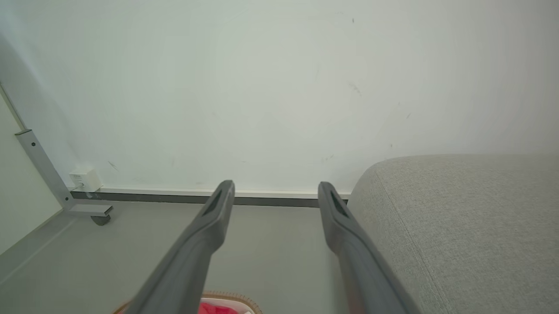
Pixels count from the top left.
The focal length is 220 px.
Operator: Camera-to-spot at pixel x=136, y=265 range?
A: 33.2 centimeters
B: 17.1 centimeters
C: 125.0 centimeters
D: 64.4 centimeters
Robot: D
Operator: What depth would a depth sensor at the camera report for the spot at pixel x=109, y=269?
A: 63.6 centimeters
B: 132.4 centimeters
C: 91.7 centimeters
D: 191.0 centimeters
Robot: A
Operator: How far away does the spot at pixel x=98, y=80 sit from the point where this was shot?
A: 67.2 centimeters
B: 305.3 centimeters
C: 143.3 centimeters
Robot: A
